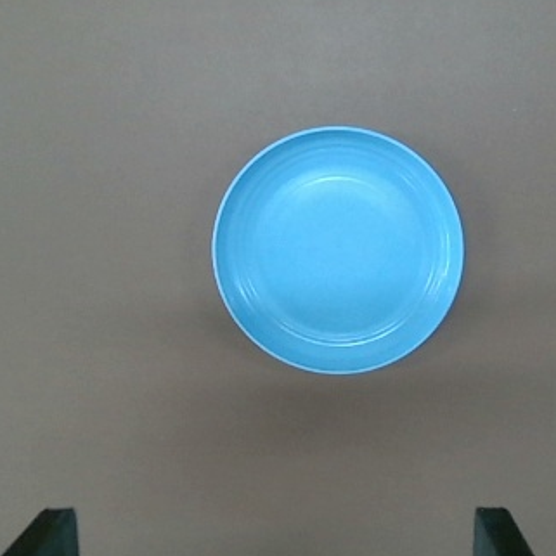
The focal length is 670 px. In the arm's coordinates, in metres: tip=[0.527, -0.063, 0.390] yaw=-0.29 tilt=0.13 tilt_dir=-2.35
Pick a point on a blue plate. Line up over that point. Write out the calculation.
Blue plate: at (336, 245)
Spot straight below the gripper: (337, 249)
Gap right in the picture ≈ -0.001 m
Gap up in the picture ≈ 0.004 m
Picture right, in the arm's axes = (cos(yaw), sin(yaw)) = (cos(-0.29), sin(-0.29)) = (0.958, -0.286)
Picture up, in the arm's axes = (-sin(yaw), cos(yaw)) = (0.286, 0.958)
Move = gap right × picture right + gap up × picture up = -0.001 × (0.958, -0.286) + 0.004 × (0.286, 0.958) = (0.000, 0.004) m
Target = tip + move = (0.527, -0.063) + (0.000, 0.004) = (0.527, -0.059) m
Distance to move = √(0.000² + 0.004²) = 0.004 m
Lined up to begin with (within 0.02 m)? 0.004 < 0.02, so yes
